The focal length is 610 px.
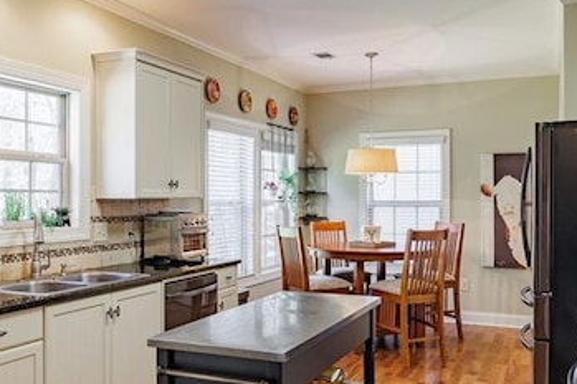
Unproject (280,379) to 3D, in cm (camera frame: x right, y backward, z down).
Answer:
(-3, -188, 58)

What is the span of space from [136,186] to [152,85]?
2.21 ft

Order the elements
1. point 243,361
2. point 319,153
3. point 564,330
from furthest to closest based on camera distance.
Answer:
point 319,153
point 564,330
point 243,361

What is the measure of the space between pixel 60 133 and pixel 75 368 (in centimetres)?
149

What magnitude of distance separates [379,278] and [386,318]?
0.60m

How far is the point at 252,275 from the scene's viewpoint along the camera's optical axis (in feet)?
19.1

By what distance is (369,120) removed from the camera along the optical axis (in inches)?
274

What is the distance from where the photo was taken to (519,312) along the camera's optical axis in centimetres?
630

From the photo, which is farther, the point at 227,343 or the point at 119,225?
the point at 119,225

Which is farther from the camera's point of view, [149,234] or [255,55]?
[255,55]

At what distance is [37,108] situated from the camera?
354cm

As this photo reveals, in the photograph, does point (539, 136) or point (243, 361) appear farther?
point (539, 136)

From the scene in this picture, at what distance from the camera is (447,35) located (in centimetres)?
486

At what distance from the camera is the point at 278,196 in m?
6.47

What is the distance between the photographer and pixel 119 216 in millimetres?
4010

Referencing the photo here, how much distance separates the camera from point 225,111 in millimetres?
5424

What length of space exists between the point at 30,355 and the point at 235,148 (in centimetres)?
326

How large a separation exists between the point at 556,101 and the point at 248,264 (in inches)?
138

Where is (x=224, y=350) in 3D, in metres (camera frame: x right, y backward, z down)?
(-0.21, -1.92, 0.50)

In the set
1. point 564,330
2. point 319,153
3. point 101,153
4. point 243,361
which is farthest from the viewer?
point 319,153

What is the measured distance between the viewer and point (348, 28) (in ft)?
15.3

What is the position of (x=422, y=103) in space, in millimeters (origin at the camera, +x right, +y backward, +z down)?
(1453, -6742, -964)

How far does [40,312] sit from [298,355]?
136cm
